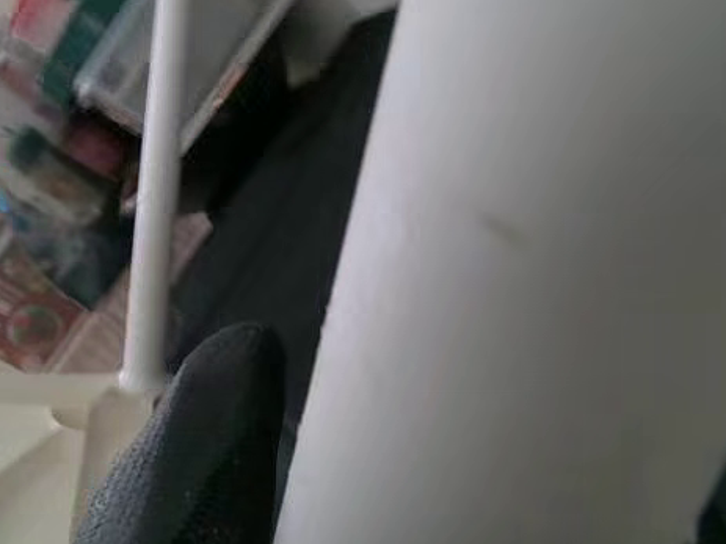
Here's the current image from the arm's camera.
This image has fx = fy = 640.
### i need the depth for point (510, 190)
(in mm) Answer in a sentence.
The distance from the camera to point (510, 190) is 54 millimeters.

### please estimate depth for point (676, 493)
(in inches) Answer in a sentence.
In camera coordinates, point (676, 493) has a depth of 2.5 inches.

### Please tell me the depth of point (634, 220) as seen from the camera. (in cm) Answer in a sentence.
Point (634, 220) sits 5.3 centimeters from the camera.

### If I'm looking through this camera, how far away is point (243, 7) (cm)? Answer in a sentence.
From where the picture was taken, point (243, 7) is about 78.4 centimeters away.

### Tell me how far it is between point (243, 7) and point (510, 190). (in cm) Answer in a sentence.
A string stretched from point (243, 7) to point (510, 190) would measure 81.4 centimeters.

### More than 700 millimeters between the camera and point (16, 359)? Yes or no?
yes

